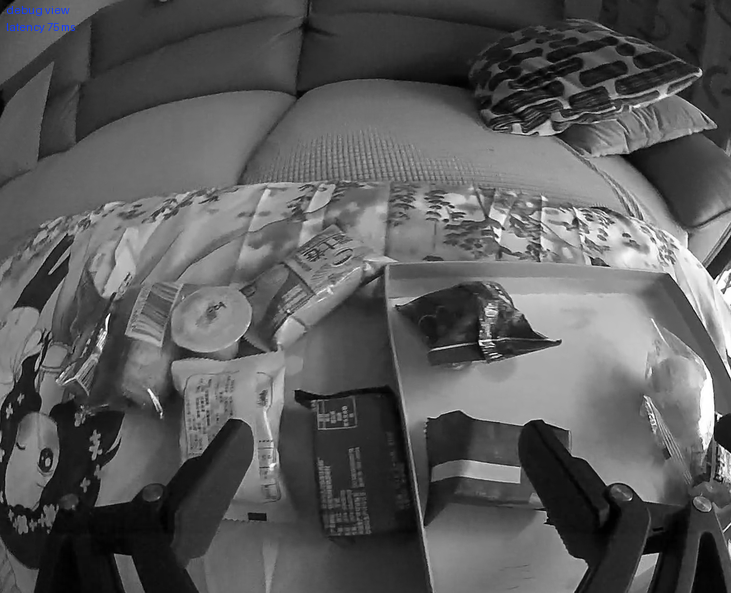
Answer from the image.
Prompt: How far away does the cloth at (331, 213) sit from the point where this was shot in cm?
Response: 29.4 cm

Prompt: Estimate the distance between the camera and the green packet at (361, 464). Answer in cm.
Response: 13.4 cm

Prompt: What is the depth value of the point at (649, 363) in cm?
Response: 16.9 cm

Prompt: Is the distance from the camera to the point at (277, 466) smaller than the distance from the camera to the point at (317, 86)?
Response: yep

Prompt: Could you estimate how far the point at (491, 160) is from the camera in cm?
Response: 39.1 cm

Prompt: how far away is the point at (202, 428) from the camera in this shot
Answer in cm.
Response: 13.8 cm

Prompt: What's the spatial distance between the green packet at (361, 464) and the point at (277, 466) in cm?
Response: 4.0 cm

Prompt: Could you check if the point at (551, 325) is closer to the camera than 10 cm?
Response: nope

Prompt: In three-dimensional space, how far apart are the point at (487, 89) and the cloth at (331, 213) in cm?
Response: 40.7 cm

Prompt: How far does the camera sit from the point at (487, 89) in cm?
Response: 46.5 cm

